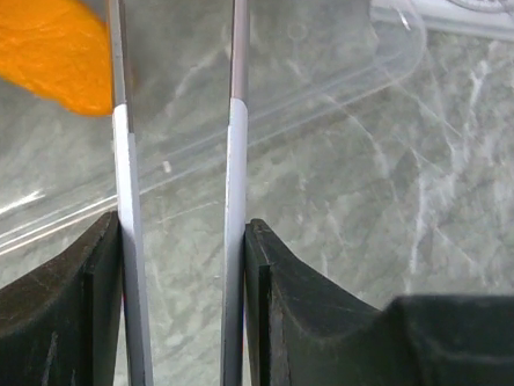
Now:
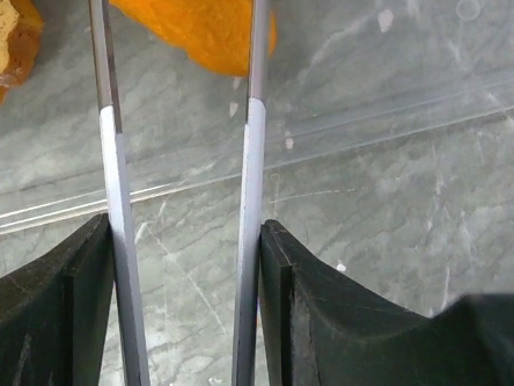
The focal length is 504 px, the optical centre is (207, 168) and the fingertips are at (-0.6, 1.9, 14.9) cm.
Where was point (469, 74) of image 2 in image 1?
[309, 84]
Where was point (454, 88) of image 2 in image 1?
[298, 97]
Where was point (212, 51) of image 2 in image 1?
[82, 98]
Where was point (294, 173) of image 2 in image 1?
[176, 193]
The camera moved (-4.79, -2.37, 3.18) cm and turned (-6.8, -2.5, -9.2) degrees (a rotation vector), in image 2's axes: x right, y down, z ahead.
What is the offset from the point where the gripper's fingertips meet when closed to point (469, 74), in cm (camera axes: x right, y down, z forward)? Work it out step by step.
In image 1: (309, 84)
Lens distortion: small
With the camera's turn undone = (309, 84) rotated by (6.8, 2.5, 9.2) degrees = (352, 40)
Disparity in x = 352 − 469 = -117 px
Pixels from centre = 352 − 207 = 145 px
Depth = (focal length × move right − pixels from centre × move ahead) / disparity = (504 × (-4.79) − 145 × 3.18) / (-117) = (-2414.16 − 461.1) / (-117) = -2875.26 / (-117) = 24.6 cm
Right of the camera ≈ 13.0 cm
Down from the camera ≈ -4.6 cm
Offset = (right, down, depth) − fingertips = (13.0, -4.6, 24.6) − (-0.6, 1.9, 14.9) = (13.6, -6.5, 9.7) cm
Between the fingers? no
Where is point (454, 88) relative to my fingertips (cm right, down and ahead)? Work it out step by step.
In image 1: (298, 97)
Lens distortion: small
With the camera's turn undone = (298, 97) rotated by (6.8, 2.5, 9.2) degrees = (339, 52)
Disparity in x = 339 − 454 = -115 px
Pixels from centre = 339 − 207 = 132 px
Depth = (focal length × move right − pixels from centre × move ahead) / disparity = (504 × (-4.79) − 132 × 3.18) / (-115) = (-2414.16 − 419.76) / (-115) = -2833.92 / (-115) = 24.6 cm
Right of the camera = (x − centre x) × depth / focal length = (454 − 207) × 24.6 / 504 = 12.1 cm
Down from the camera = (y − centre y) × depth / focal length = (88 − 168) × 24.6 / 504 = -3.9 cm
Offset = (right, down, depth) − fingertips = (12.1, -3.9, 24.6) − (-0.6, 1.9, 14.9) = (12.7, -5.8, 9.7) cm
Between the fingers? no
